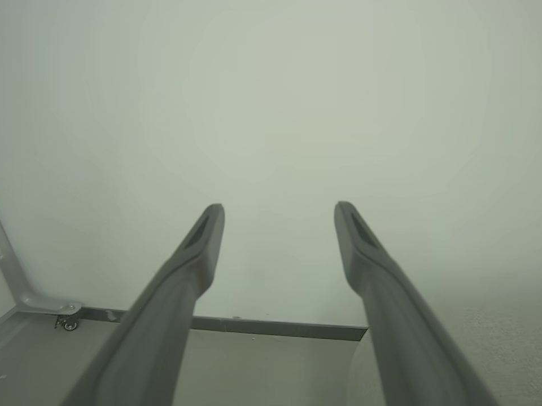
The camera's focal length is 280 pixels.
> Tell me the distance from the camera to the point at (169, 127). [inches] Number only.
24.5
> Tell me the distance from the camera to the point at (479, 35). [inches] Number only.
18.6
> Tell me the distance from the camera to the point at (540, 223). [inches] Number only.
22.4
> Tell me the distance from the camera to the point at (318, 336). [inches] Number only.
31.0
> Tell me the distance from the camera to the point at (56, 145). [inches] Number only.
27.0
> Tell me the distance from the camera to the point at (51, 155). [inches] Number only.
27.5
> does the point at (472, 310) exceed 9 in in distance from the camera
yep
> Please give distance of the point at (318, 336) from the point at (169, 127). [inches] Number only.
26.8
